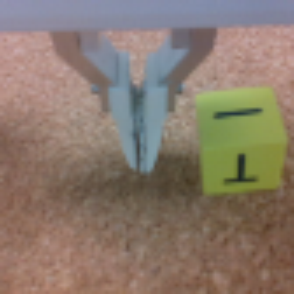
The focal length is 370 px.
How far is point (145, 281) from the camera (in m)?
0.150
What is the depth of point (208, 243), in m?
0.157
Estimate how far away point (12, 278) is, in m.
0.160
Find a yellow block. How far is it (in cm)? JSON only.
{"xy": [243, 134], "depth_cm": 14.8}
